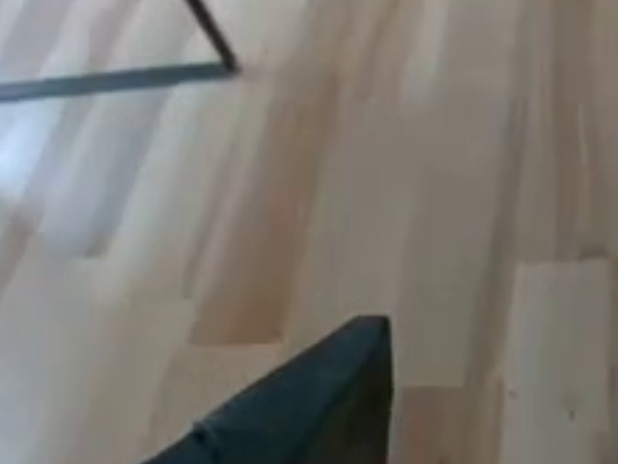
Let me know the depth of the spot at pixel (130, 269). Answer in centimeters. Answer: approx. 40.5 cm
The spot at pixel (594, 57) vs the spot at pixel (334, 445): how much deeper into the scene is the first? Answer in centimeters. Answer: approx. 29.9 cm
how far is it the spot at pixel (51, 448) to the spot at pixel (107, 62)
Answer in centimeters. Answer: approx. 21.8 cm
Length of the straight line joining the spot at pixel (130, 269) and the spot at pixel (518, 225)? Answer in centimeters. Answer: approx. 16.7 cm
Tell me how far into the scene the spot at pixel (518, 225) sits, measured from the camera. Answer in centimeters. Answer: approx. 34.2 cm
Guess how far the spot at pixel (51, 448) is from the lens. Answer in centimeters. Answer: approx. 36.4 cm
